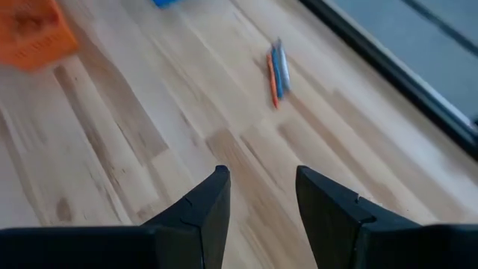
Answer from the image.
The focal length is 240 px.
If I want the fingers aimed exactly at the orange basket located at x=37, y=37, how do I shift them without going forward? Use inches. Left: 12.1 inches; up: 2.6 inches.
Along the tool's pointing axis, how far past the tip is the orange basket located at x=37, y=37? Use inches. Approx. 10.8 inches.
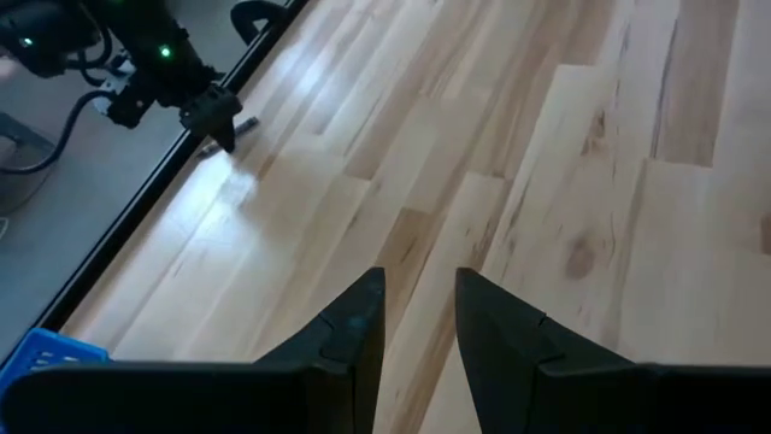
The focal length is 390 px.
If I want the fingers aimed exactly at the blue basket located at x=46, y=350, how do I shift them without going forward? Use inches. Left: 12.3 inches; down: 6.7 inches.
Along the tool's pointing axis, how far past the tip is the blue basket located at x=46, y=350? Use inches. Approx. 7.2 inches.
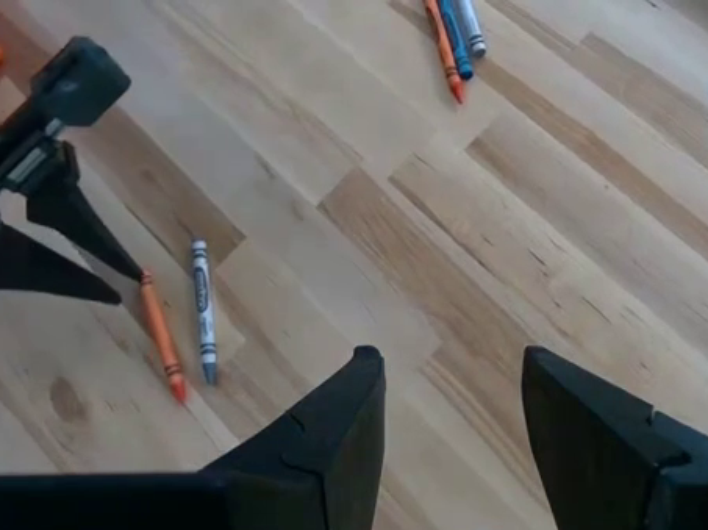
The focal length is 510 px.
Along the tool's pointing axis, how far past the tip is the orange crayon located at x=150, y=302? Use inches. Approx. 7.7 inches.
